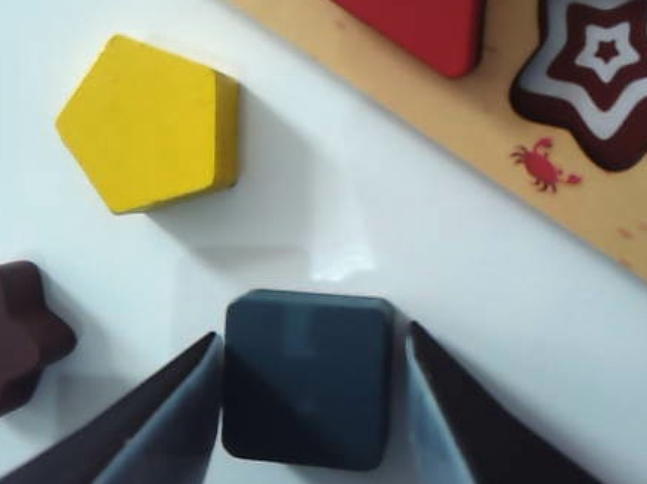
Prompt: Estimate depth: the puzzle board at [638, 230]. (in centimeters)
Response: 11.8

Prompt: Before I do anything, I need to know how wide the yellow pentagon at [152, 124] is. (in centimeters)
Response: 3.5

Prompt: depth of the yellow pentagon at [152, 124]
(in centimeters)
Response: 13.0

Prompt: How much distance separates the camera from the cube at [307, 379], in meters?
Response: 0.116

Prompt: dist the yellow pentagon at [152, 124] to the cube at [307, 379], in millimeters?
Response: 57

